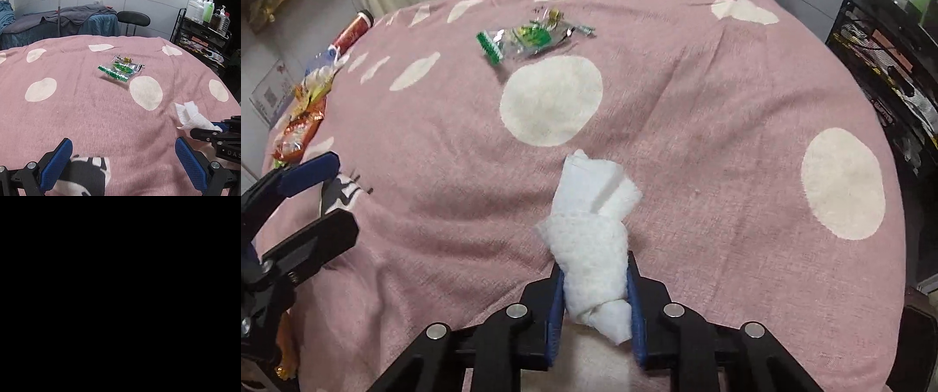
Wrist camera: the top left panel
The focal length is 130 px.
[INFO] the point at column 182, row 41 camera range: 59.4cm
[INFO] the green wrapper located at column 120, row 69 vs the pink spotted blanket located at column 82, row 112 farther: the green wrapper
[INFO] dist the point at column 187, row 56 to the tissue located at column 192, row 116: 22.4cm
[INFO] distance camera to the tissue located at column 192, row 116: 15.7cm
